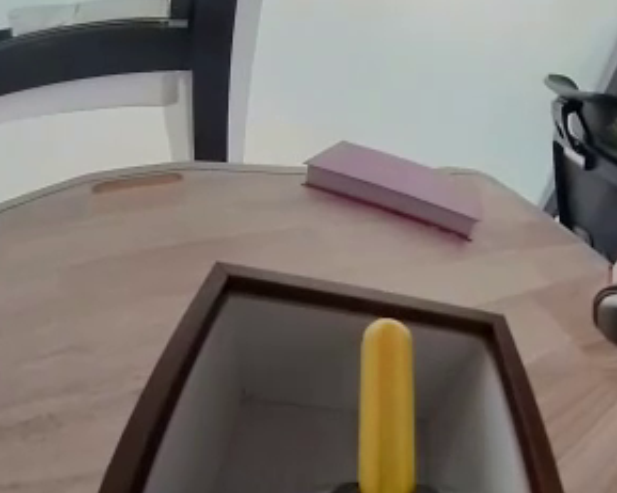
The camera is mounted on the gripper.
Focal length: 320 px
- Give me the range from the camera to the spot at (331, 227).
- In this image, the depth of the spot at (331, 227) is roughly 36.4 centimetres.
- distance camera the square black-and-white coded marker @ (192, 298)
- I can't answer that: there isn't a square black-and-white coded marker in the photo.
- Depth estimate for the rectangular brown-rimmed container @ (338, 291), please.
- Seen from the camera, the rectangular brown-rimmed container @ (338, 291) lies at a depth of 12.6 centimetres.
